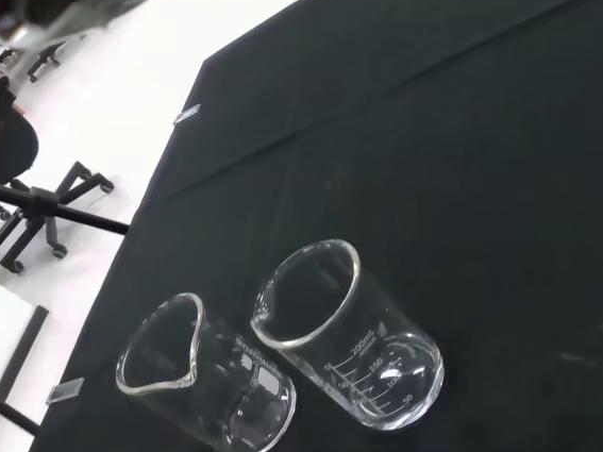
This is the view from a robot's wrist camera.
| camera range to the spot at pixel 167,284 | 622 millimetres. |
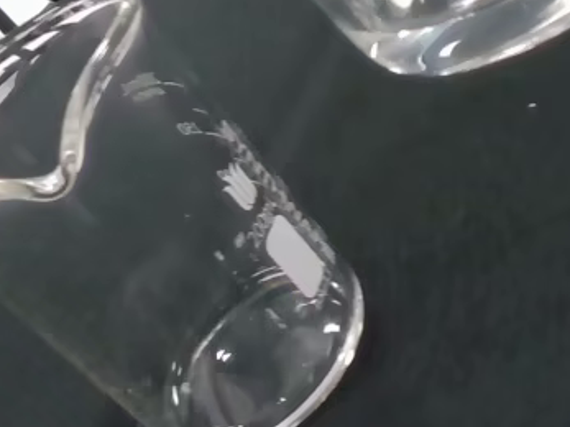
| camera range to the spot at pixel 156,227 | 210 millimetres. |
